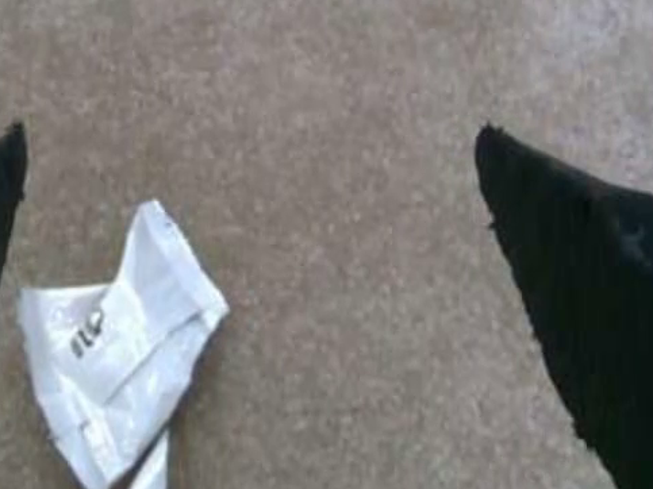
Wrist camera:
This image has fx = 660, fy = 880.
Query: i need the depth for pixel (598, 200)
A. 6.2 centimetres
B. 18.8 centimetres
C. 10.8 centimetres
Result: C
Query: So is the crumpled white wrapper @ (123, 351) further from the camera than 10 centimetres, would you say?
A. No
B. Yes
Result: B
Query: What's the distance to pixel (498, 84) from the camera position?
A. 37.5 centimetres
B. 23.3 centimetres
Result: A
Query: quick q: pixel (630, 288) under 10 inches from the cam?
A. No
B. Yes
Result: B
